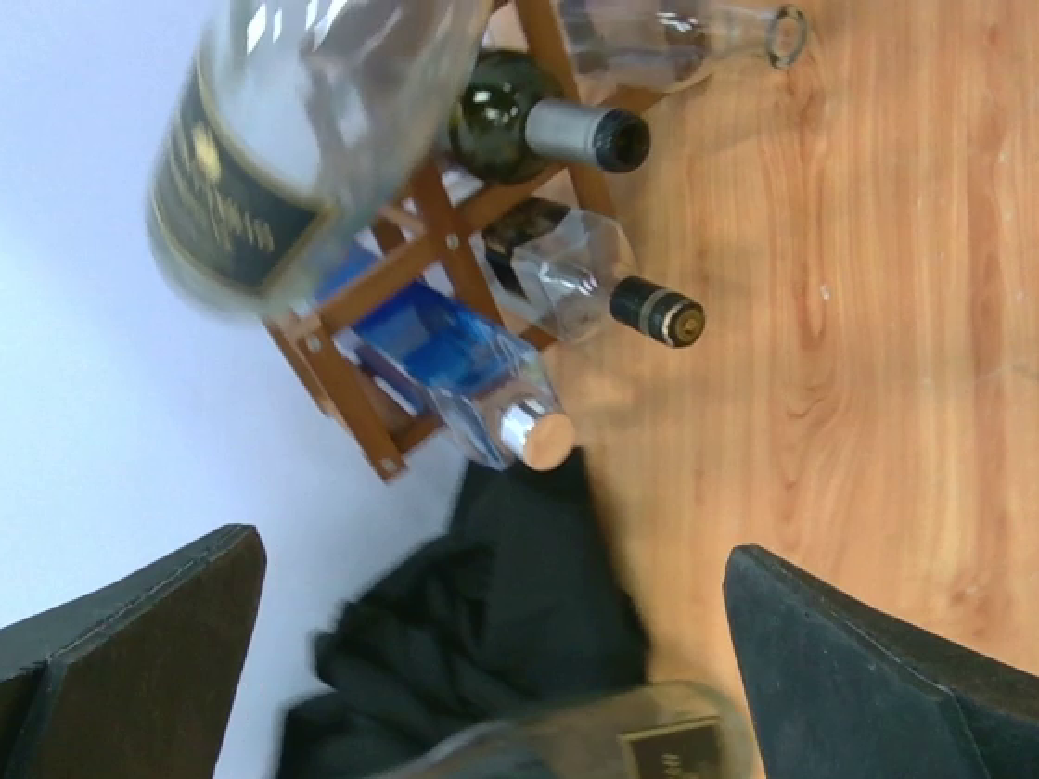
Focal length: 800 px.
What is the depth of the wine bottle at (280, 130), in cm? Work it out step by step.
True span ≈ 7.8 cm
Edges: (183, 95), (407, 177)
Span in the image = √((407 − 183)² + (177 − 95)²) = 239 px
Depth = focal length × true span ÷ span in the image = 800 × 7.8 ÷ 239 = 26.1 cm
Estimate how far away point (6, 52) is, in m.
0.551
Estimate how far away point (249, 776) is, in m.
0.629
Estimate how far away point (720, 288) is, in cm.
51.7
